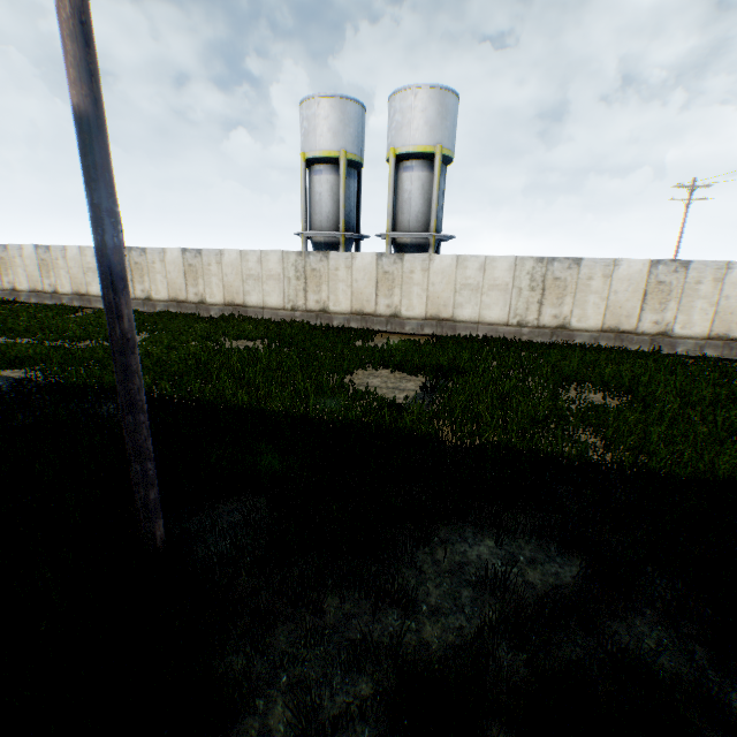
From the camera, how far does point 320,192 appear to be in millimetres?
23328

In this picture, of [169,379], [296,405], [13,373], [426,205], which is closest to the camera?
[296,405]

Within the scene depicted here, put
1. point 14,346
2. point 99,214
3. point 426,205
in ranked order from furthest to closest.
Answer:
point 426,205 → point 14,346 → point 99,214

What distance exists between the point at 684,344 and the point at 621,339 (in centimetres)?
222

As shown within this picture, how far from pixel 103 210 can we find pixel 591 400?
1008cm

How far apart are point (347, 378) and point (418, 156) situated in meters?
16.4

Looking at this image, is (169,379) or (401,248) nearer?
(169,379)

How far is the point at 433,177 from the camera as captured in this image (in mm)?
21219

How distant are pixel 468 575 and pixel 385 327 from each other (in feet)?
47.7

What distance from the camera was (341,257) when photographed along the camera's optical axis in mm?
17703

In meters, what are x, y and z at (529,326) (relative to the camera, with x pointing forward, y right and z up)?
(16.12, 7.03, 1.84)

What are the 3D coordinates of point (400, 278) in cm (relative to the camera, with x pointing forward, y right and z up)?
(1717, 148, 421)

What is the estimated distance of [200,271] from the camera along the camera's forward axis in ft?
65.9

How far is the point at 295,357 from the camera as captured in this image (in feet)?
38.2

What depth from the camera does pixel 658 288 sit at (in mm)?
14469

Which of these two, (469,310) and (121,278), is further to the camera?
(469,310)

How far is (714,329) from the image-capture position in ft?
46.9

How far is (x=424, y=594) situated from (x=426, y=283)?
48.0 feet

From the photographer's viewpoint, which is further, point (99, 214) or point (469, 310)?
point (469, 310)

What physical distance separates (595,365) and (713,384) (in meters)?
2.99

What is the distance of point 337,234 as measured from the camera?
23.4 m

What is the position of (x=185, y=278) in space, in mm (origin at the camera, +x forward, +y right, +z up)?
(20453, -10131, 5017)

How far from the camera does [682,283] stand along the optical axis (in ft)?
46.6
